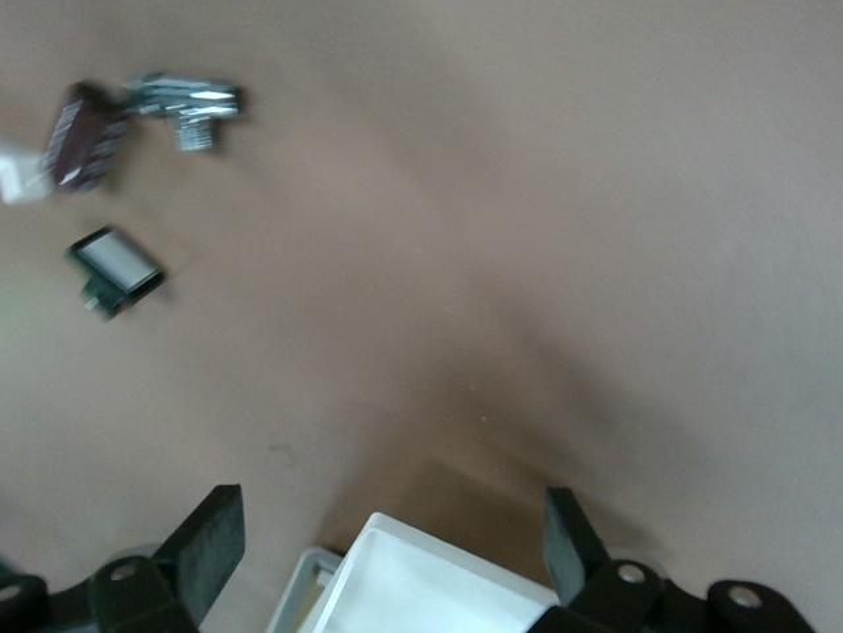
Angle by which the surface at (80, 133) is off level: 3 deg
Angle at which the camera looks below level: 58 deg
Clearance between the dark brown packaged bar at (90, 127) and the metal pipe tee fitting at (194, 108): 1.8cm
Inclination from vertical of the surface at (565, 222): 90 deg
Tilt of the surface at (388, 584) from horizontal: 15 deg
